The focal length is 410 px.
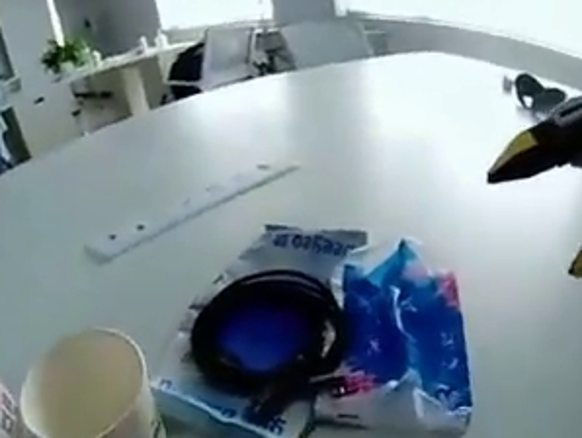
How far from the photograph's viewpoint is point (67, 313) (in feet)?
1.087

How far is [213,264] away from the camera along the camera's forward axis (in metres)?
0.382

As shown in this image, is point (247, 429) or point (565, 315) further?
point (565, 315)

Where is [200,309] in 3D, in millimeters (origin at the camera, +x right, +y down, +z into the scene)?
(-70, 70, 308)

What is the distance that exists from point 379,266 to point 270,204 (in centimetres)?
20.4

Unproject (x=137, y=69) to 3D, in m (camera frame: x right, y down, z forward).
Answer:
(-1.302, -1.431, 3.438)

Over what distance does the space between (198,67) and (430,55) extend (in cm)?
137.8

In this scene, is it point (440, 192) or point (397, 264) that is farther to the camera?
point (440, 192)

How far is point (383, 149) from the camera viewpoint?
62.3 cm

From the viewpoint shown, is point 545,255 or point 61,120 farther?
point 61,120

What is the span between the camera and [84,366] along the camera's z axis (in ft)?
0.637

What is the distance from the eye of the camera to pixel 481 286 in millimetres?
337

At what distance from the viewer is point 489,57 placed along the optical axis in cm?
203.0

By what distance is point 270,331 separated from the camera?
284 mm

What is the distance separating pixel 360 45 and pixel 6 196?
1481mm

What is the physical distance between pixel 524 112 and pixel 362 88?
410mm

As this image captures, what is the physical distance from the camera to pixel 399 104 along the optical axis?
0.864 m
